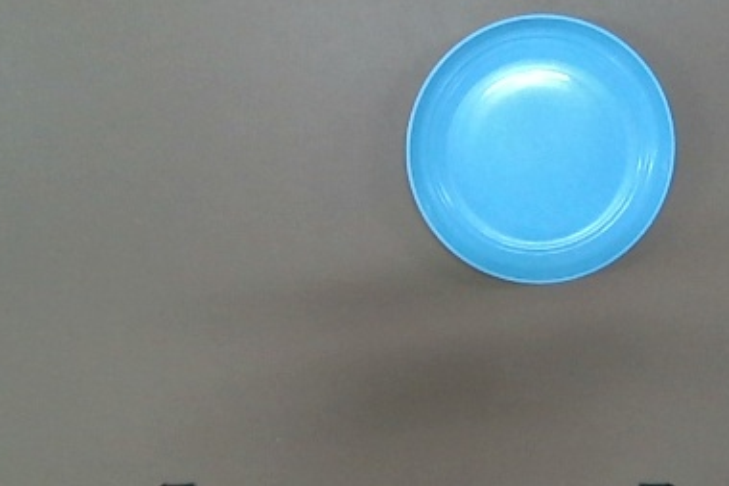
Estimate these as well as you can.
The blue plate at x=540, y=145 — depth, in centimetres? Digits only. 56.5
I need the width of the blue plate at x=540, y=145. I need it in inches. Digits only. 7.7
